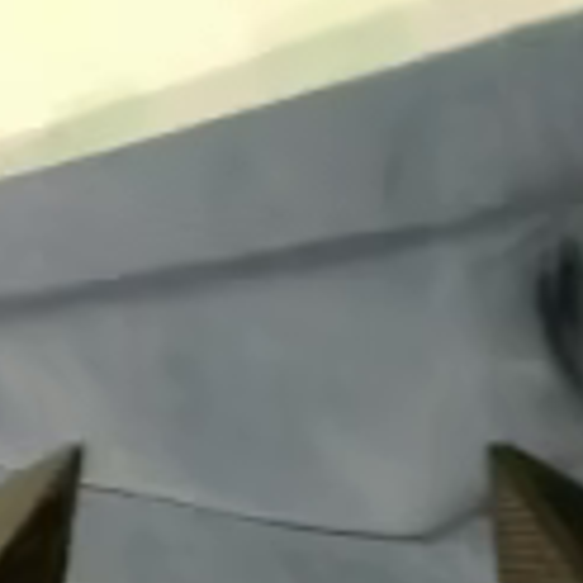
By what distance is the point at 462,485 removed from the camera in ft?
0.833

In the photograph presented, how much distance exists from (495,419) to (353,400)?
3.9 cm

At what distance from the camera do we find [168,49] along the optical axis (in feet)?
0.793

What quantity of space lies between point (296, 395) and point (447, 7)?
119 millimetres

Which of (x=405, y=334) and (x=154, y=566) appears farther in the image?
(x=154, y=566)

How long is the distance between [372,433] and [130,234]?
84 millimetres

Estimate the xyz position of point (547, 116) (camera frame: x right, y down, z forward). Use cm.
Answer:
(4.7, -3.2, 19.9)

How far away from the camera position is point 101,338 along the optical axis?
0.317 m

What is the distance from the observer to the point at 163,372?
307mm

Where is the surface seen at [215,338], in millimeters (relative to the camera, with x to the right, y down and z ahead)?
(-20, 13, 288)

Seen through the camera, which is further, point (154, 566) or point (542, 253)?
point (154, 566)

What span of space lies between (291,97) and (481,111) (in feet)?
0.153

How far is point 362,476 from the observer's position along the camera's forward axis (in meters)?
0.273

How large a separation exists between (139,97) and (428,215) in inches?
2.99

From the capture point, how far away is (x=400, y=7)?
0.197 meters

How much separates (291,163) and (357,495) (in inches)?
3.46

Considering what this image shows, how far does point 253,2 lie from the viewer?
220 mm

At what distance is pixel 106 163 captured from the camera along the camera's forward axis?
27.9 cm

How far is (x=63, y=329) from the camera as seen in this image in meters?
0.326

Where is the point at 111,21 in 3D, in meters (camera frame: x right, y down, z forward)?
(-0.042, -0.063, 0.251)

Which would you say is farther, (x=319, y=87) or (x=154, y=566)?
(x=154, y=566)
